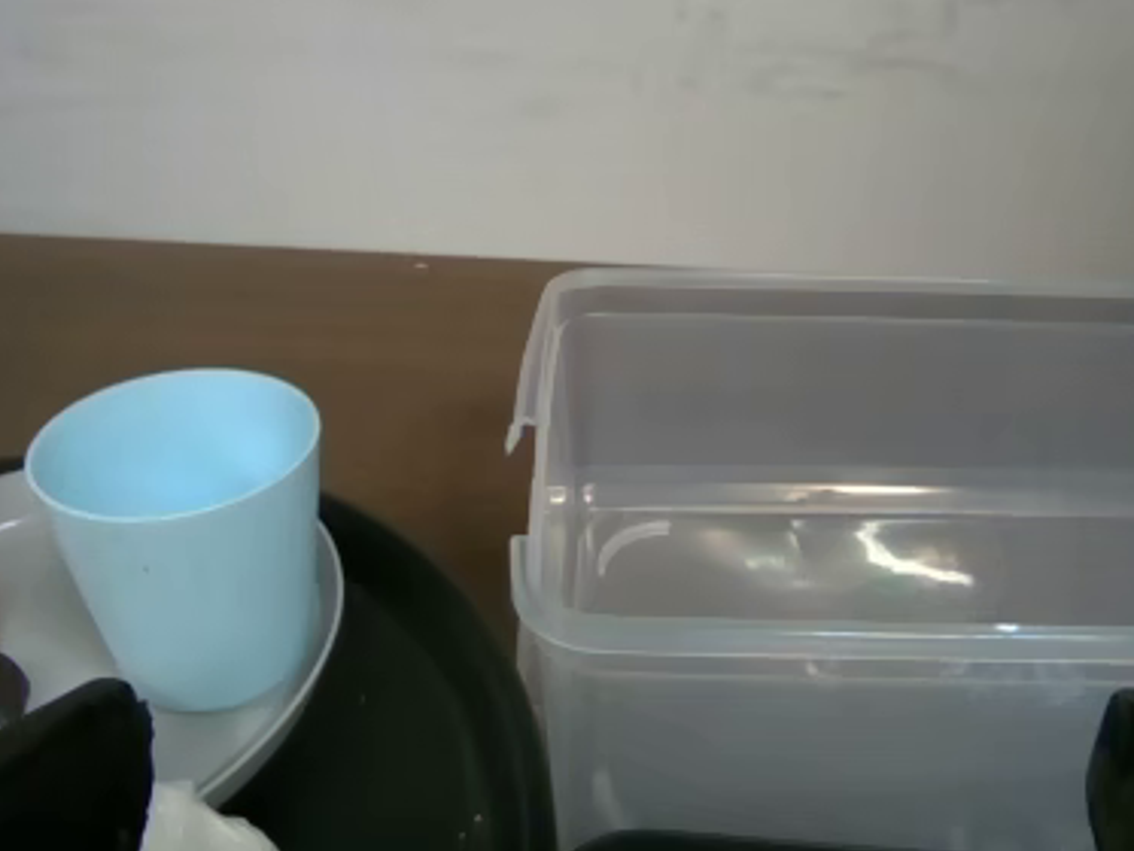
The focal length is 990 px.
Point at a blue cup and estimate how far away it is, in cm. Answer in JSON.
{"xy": [174, 463], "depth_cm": 29.9}
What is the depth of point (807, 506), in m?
0.398
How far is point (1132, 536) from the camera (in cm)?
39.2
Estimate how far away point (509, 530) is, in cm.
39.2
